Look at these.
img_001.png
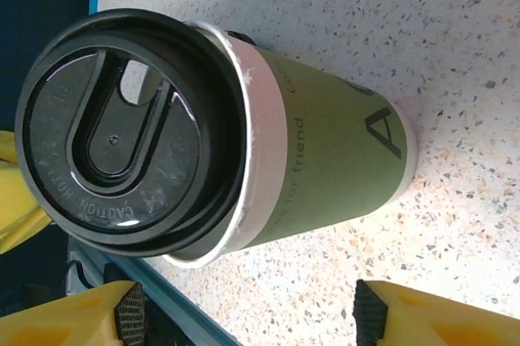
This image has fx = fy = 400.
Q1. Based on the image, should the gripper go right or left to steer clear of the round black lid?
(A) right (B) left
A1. (A)

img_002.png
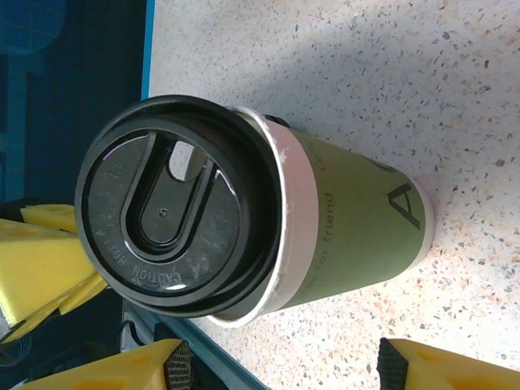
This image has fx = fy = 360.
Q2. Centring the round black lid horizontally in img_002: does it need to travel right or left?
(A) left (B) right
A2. (B)

